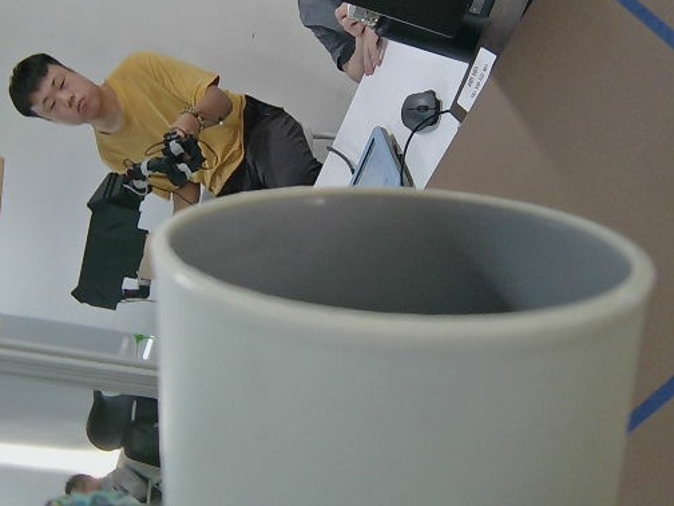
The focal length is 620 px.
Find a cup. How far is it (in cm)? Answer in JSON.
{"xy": [372, 346], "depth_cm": 7.5}
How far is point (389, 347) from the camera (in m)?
0.075
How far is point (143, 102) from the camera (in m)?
2.063
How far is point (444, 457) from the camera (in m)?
0.078
